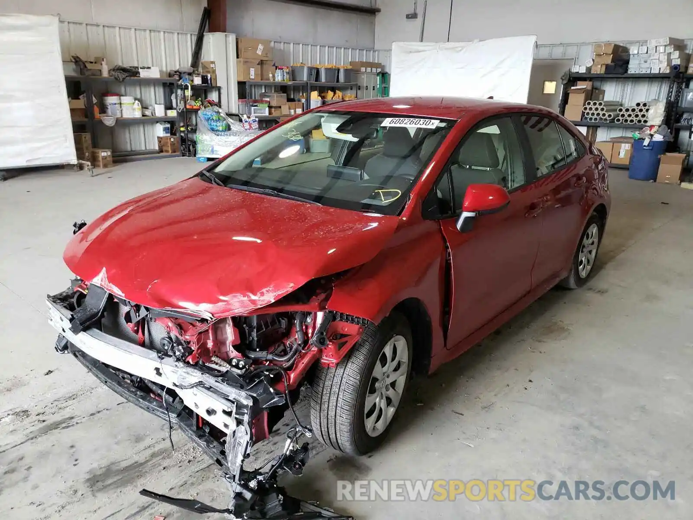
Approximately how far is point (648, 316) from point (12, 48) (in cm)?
832

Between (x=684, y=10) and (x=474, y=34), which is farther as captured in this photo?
(x=474, y=34)

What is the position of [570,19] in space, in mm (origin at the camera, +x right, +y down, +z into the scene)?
(4570, -4916, 10758)

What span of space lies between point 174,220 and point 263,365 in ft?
2.46

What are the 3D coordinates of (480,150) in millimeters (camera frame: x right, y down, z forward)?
(674, -551, 2641)

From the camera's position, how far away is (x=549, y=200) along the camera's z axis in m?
2.95

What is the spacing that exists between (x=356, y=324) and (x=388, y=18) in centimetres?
1405

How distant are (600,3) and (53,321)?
11547 millimetres

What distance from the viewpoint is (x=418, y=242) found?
2115 mm

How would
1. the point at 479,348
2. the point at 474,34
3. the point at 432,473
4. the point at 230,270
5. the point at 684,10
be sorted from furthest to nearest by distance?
the point at 474,34, the point at 684,10, the point at 479,348, the point at 432,473, the point at 230,270

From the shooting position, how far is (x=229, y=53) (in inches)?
408

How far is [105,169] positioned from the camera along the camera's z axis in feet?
28.1

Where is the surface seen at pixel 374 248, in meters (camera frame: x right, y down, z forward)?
(0.10, -0.04, 1.89)

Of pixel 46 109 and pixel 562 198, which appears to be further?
pixel 46 109

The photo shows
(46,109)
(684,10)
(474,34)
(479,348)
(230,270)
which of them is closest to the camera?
(230,270)

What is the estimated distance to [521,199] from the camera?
270cm

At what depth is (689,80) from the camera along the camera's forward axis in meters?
9.38

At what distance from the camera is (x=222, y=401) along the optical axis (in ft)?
5.54

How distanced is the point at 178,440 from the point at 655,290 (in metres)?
3.64

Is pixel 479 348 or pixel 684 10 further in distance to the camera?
pixel 684 10

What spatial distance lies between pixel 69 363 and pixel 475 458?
212 cm

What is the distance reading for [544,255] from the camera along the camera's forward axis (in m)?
3.08

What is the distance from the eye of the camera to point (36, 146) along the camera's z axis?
25.5ft
